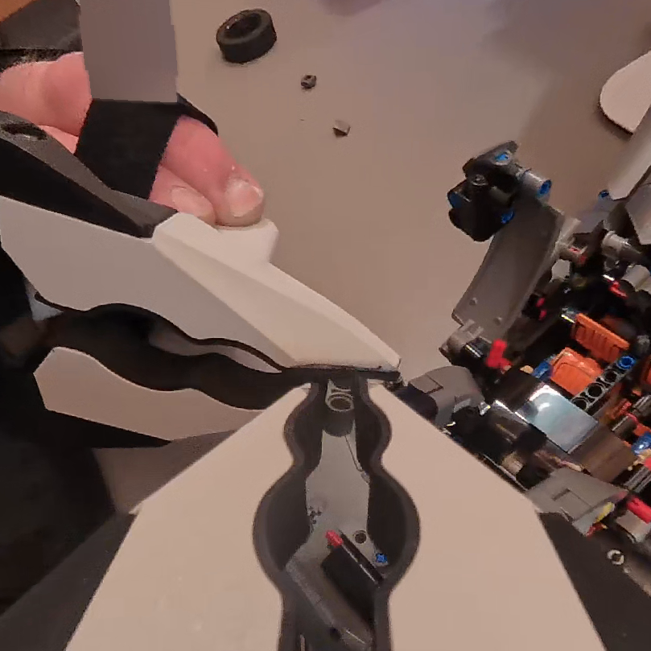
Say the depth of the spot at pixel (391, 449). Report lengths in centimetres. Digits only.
10.7

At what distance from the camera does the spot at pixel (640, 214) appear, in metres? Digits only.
0.236

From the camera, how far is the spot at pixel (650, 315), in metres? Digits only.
0.232

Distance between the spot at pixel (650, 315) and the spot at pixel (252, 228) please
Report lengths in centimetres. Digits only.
14.3

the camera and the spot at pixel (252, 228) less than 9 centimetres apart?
No

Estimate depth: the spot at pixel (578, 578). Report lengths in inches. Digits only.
3.1

